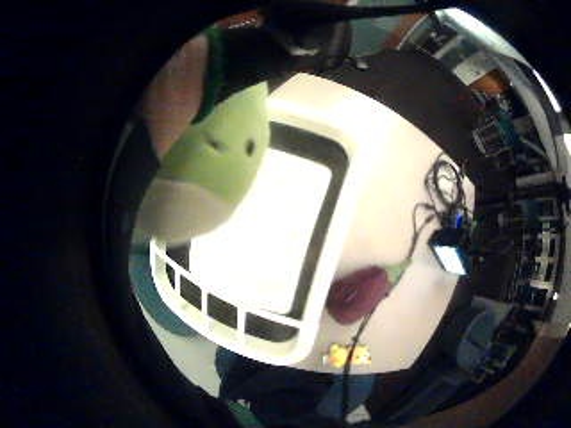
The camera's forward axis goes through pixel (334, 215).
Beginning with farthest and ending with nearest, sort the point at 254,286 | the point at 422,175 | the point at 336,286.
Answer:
1. the point at 422,175
2. the point at 336,286
3. the point at 254,286

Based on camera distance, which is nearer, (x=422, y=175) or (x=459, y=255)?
(x=459, y=255)

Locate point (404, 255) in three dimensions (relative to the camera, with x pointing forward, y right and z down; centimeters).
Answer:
(31.5, 16.5, 9.6)

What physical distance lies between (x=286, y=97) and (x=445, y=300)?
769mm

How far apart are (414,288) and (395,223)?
18.3cm

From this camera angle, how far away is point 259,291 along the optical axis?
0.18 metres

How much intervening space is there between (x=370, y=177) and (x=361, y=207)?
74 mm

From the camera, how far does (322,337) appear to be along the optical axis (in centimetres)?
26.3

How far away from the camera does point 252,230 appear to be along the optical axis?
186 mm

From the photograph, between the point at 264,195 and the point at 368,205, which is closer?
the point at 264,195

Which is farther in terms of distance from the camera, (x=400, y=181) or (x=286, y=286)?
(x=400, y=181)

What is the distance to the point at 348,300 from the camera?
0.23 meters

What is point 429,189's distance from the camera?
1.064 ft

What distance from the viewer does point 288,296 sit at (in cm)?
18.5

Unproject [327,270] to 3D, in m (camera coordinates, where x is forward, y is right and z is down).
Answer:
(0.153, -0.008, 0.059)

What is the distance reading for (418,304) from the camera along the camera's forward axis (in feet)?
1.02

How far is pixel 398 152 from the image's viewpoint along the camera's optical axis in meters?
0.34

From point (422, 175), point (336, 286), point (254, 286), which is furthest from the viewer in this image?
point (422, 175)

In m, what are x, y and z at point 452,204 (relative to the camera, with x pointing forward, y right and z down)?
(0.331, 0.338, -0.033)

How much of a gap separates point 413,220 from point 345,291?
230 millimetres

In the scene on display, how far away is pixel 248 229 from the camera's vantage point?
0.606 feet

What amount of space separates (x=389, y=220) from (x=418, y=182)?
0.450 feet

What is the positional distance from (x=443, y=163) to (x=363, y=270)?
38.4 cm
